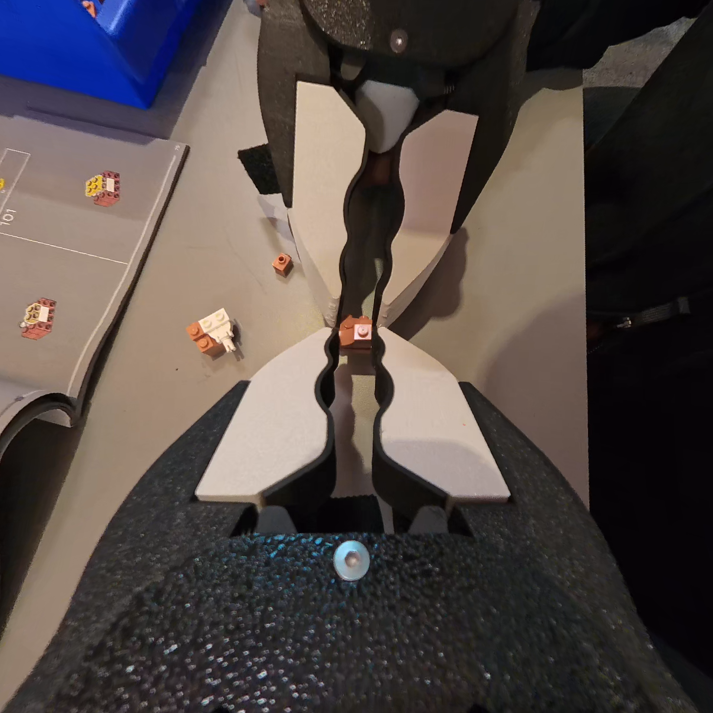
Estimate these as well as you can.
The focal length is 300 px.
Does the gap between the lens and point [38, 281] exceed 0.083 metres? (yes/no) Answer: yes
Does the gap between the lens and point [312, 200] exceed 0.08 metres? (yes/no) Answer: yes
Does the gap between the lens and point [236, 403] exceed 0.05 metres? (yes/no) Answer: yes
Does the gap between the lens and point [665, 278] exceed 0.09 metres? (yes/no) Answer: yes
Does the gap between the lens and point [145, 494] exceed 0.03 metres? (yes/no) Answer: yes
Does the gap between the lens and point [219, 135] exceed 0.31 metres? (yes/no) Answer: no
